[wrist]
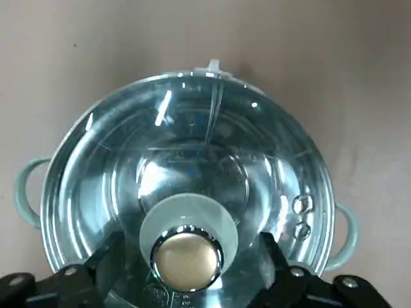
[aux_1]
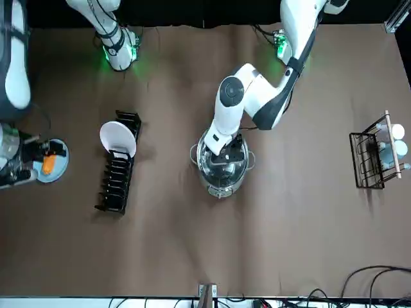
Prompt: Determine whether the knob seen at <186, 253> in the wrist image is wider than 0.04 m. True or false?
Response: True.

